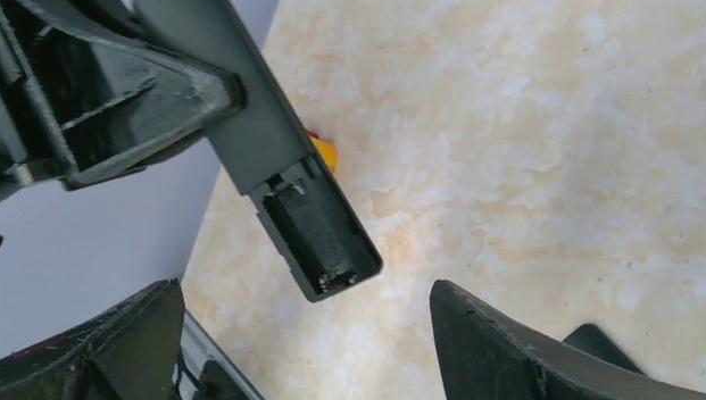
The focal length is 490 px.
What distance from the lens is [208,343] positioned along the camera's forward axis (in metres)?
0.61

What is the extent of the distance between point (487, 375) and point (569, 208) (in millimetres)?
271

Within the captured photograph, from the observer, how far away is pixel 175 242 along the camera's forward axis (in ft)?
2.48

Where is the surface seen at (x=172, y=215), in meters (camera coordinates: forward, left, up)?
(0.739, 0.279, -0.024)

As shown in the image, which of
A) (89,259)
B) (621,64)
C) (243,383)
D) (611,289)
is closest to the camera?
(611,289)

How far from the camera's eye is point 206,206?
0.77 metres

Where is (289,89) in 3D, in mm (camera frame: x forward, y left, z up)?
(620, 81, 139)

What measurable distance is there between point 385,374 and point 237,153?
11.14 inches

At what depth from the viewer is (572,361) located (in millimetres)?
87

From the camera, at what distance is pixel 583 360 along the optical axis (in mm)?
89

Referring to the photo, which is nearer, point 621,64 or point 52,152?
point 52,152

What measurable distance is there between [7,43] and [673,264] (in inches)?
14.06

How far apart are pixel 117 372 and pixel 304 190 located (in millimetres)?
114

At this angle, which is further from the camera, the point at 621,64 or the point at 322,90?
the point at 322,90

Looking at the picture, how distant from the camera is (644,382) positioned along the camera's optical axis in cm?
7.9

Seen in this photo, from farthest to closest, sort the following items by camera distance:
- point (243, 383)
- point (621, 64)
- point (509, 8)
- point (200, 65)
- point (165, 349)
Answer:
point (243, 383), point (509, 8), point (621, 64), point (200, 65), point (165, 349)

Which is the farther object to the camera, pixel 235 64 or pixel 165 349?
pixel 235 64

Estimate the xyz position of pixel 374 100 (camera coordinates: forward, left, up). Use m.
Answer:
(0.505, -0.021, 0.100)

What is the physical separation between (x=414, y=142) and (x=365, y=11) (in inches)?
7.31

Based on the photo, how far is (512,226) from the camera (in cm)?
36.8

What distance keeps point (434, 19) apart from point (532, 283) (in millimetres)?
263

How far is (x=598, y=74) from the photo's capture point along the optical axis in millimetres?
352

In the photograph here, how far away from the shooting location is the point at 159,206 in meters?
0.72
